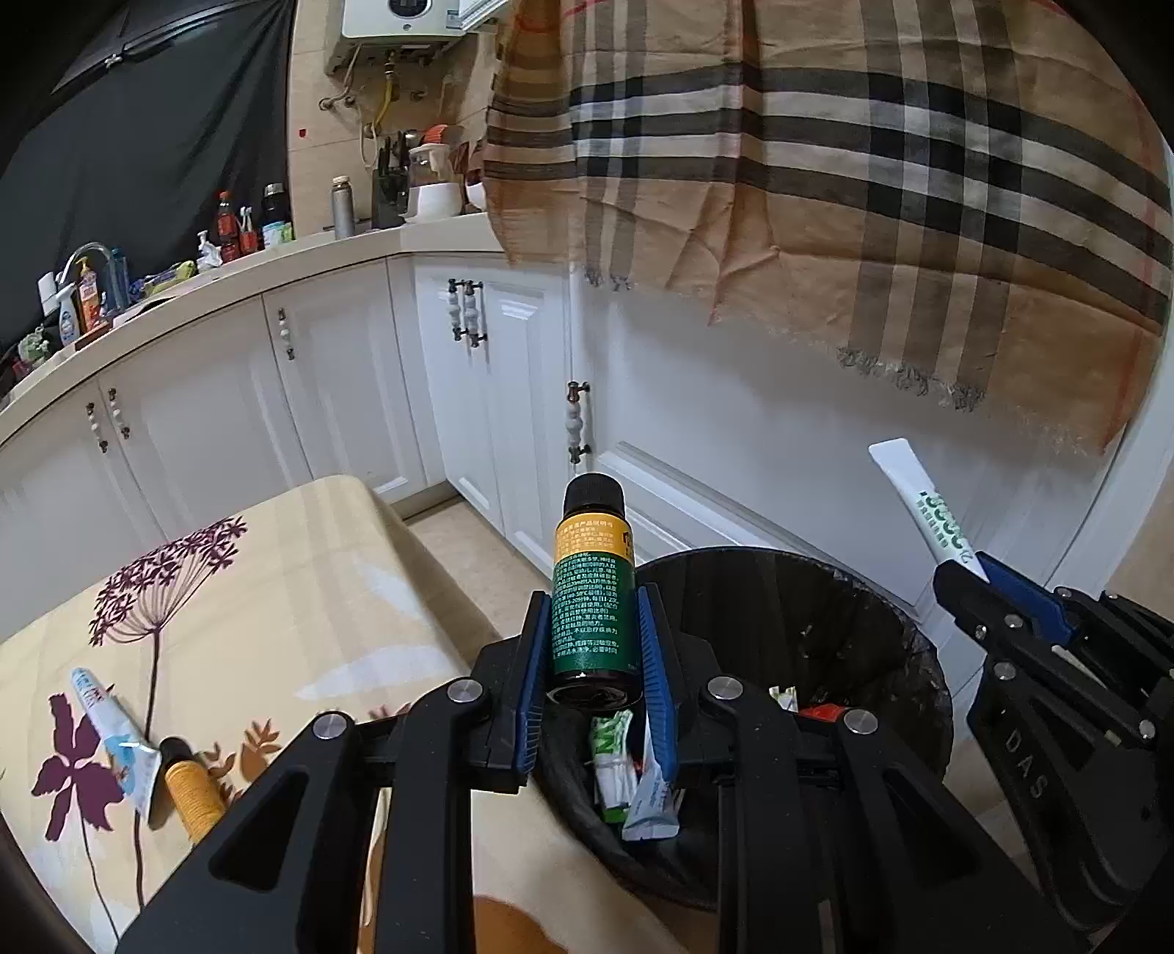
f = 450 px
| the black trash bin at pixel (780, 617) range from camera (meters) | 0.341 |
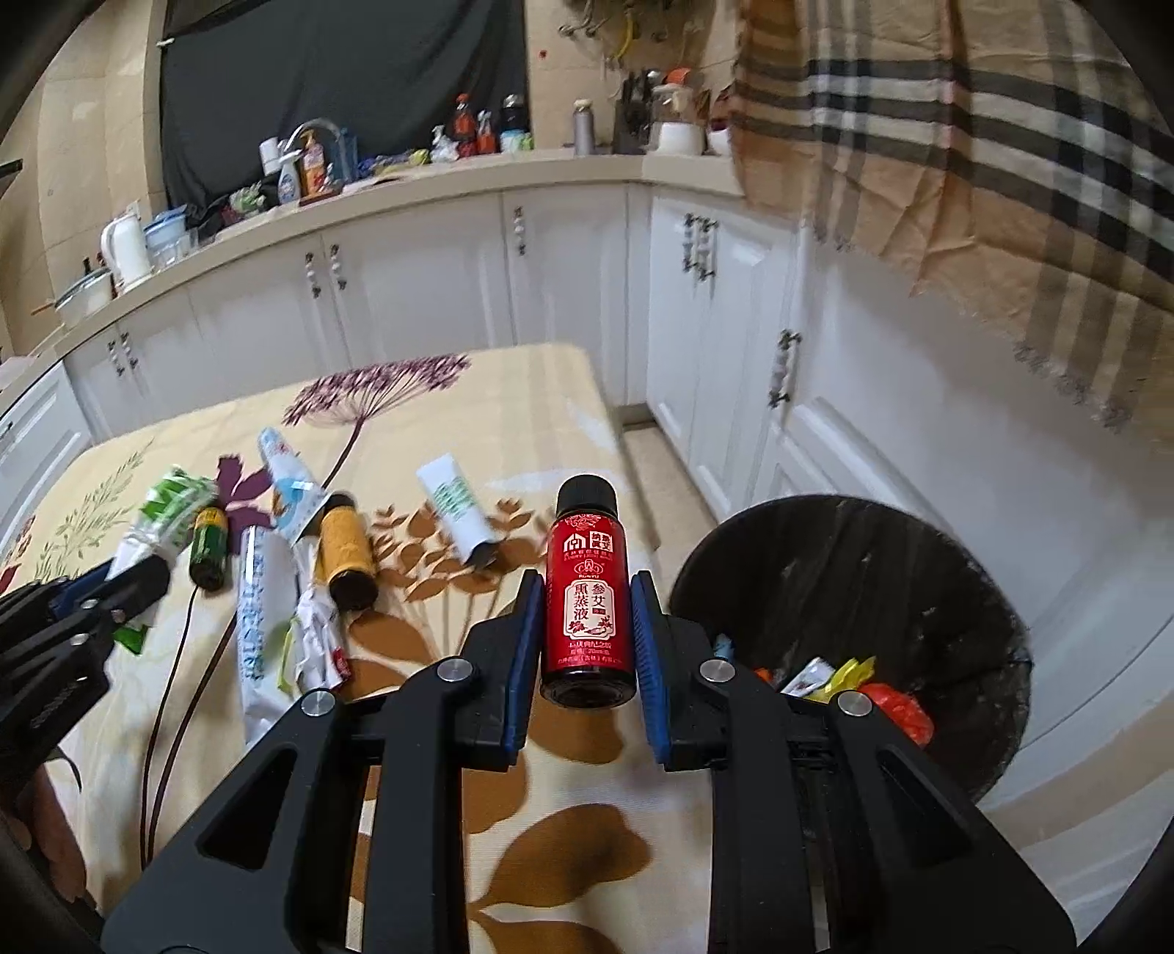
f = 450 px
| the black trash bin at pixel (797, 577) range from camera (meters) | 0.341 |
